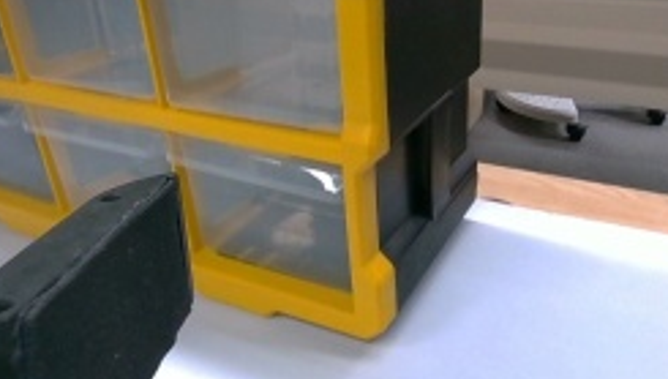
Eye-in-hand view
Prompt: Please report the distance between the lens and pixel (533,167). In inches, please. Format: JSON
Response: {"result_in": 70.2}

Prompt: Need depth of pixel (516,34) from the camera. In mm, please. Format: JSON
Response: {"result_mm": 1433}

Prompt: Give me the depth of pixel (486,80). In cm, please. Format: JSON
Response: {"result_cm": 154.0}

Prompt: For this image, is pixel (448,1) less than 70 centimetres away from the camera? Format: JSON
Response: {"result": true}

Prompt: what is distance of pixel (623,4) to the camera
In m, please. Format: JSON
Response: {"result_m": 1.254}

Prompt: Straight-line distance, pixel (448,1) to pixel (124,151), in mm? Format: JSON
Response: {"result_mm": 202}

